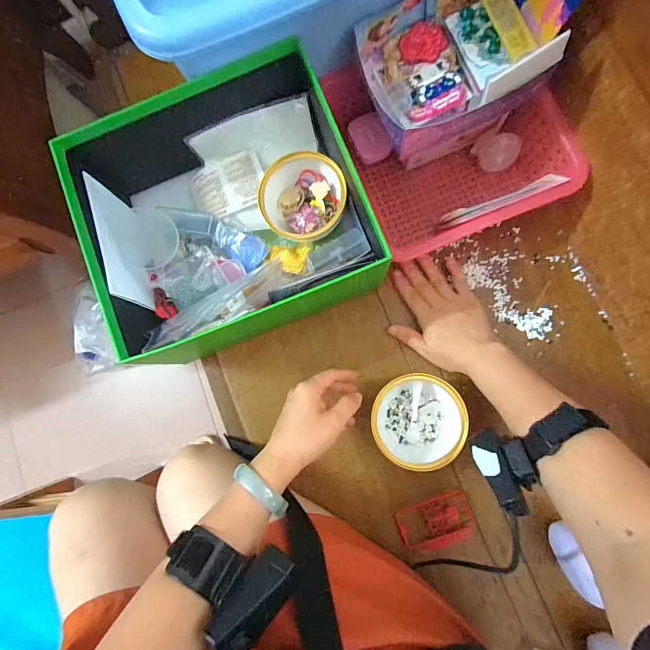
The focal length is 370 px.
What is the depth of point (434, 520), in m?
0.42
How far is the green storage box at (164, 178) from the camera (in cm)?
42.1
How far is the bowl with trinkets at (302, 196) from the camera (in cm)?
42.7
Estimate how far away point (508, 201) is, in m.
0.41
